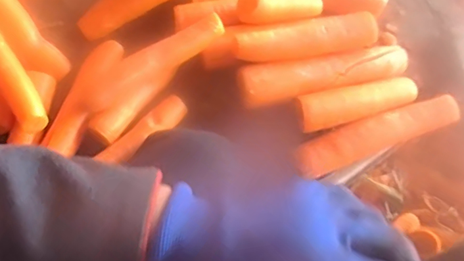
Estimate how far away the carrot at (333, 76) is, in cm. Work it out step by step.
Endpoints: (239, 88), (408, 61)
Physical span ≈ 21.2 cm
Span in pixels = √((408 − 239)² + (88 − 61)²) = 171 px
Focal length ≈ 490 px
Distance from the camera = focal length × physical span ÷ span in pixels = 490 × 21.2 ÷ 171 = 60.7 cm
